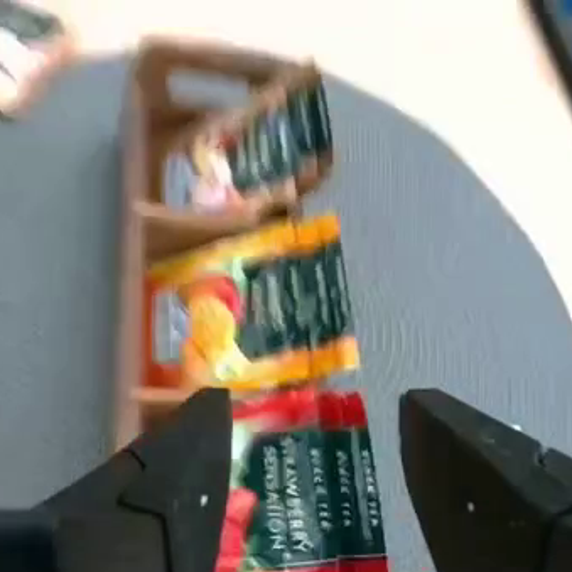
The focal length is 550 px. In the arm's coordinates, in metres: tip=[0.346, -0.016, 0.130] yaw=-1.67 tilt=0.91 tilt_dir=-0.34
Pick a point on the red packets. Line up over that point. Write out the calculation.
Red packets: pixel (301, 505)
Going straight down, the gripper lands at: (191, 507)
Error right in the image ≈ 0.023 m
Error up in the image ≈ -0.008 m
Image right, in the arm's axes = (cos(yaw), sin(yaw)) = (cos(-1.67), sin(-1.67)) = (-0.099, -0.995)
Image up, in the arm's axes = (-sin(yaw), cos(yaw)) = (0.995, -0.099)
Move = error right × image right + error up × image up = 0.023 × (-0.099, -0.995) + (-0.008) × (0.995, -0.099) = (-0.010, -0.022) m
Target = tip + move = (0.346, -0.016) + (-0.010, -0.022) = (0.336, -0.038) m
Length of the move = √((-0.010)² + (-0.022)²) = 0.024 m
Lined up to begin with (within 0.02 m)? 0.024 ≥ 0.02, so no
